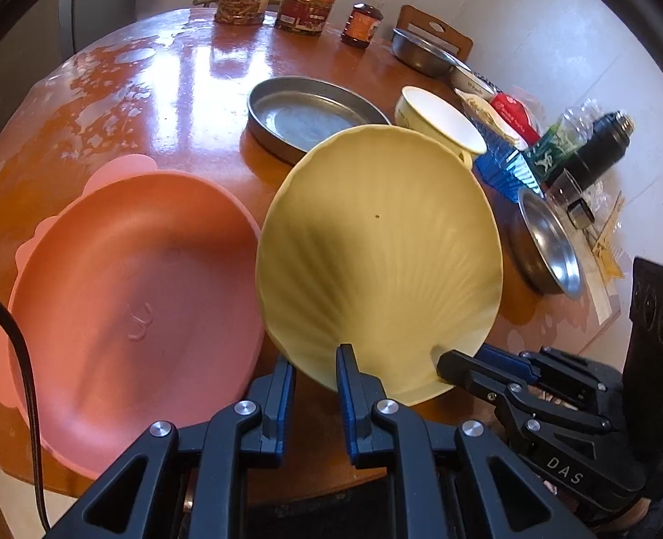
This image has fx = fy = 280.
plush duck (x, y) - Can't see any plush duck
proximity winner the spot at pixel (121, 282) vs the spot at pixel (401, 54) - The spot at pixel (121, 282)
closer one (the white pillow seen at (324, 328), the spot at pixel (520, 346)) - Not found
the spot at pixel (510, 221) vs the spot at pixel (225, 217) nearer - The spot at pixel (225, 217)
